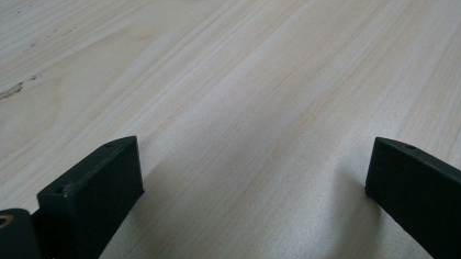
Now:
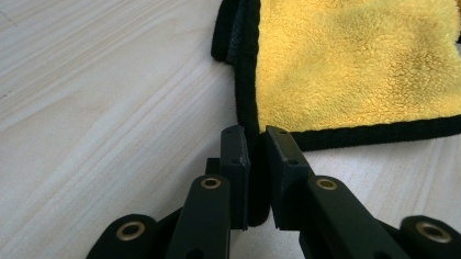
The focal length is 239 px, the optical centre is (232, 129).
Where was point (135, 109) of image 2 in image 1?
[181, 37]
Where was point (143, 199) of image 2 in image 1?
[191, 105]
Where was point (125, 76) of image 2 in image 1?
[171, 13]
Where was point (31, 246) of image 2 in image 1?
[95, 139]
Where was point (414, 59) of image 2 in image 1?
out of view
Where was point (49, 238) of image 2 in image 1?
[110, 134]
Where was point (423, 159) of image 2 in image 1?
out of view
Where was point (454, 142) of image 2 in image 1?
out of view
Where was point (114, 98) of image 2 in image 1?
[162, 29]
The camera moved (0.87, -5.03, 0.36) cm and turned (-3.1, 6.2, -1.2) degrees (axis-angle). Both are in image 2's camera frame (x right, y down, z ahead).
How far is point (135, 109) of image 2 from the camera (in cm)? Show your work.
Match in image 1: (181, 37)
Lens distortion: small
Corrected for the turn = (181, 37) rotated by (3.1, -6.2, 1.2) degrees = (154, 17)
Parallax in y = 17 - 109 = -92 px
Pixels from centre = 17 - 129 = -112 px
Depth = (focal length * move down - pixels from centre * move ahead) / parallax = (239 * (-5.03) - (-112) * 0.36) / (-92) = (-1202.17 - (-40.32)) / (-92) = -1161.85 / (-92) = 12.6 cm
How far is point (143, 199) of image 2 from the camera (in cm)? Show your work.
Match in image 1: (191, 105)
Lens distortion: small
Corrected for the turn = (191, 105) rotated by (3.1, -6.2, 1.2) degrees = (164, 90)
Parallax in y = 90 - 199 = -109 px
Pixels from centre = 90 - 129 = -39 px
Depth = (focal length * move down - pixels from centre * move ahead) / parallax = (239 * (-5.03) - (-39) * 0.36) / (-109) = (-1202.17 - (-14.04)) / (-109) = -1188.13 / (-109) = 10.9 cm
